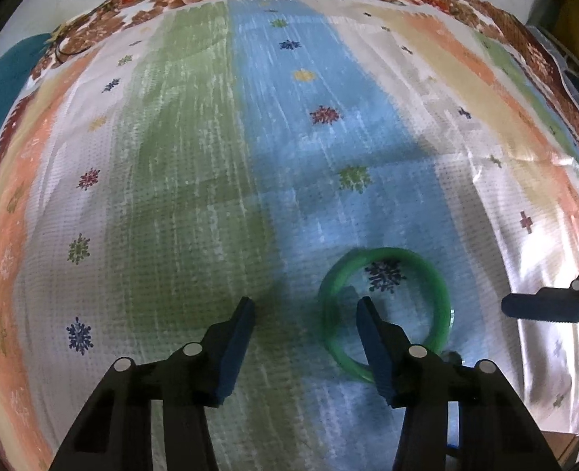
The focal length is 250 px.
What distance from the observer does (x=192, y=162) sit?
147mm

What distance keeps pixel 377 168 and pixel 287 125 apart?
0.07 meters

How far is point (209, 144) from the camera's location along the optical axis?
0.15 meters

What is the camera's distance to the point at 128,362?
0.07 metres

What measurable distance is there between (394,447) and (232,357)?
104 millimetres

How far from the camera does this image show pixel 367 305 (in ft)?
0.34

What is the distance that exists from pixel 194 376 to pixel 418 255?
122 mm

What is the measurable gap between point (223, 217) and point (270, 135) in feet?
0.21

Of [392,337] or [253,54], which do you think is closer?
[392,337]

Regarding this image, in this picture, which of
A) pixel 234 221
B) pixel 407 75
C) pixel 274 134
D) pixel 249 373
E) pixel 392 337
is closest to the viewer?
pixel 392 337

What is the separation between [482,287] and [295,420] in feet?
0.44

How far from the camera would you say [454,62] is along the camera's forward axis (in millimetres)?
223

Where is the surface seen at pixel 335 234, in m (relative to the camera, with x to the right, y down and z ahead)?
(0.025, 0.000, 0.131)

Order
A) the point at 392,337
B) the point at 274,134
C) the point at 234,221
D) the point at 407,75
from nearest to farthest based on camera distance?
the point at 392,337
the point at 234,221
the point at 274,134
the point at 407,75

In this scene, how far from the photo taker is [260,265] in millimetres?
125

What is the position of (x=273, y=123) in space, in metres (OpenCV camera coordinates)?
(-0.012, -0.077, 0.158)

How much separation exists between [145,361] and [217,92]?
193mm

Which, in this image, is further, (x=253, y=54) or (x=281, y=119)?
(x=253, y=54)

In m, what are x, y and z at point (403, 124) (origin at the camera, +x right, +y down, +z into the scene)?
(0.085, -0.085, 0.160)

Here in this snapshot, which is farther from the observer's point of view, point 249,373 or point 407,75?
point 407,75

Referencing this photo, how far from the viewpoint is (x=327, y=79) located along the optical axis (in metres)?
0.18

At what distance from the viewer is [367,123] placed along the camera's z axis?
15.9cm

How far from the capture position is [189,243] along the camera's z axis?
0.13 metres
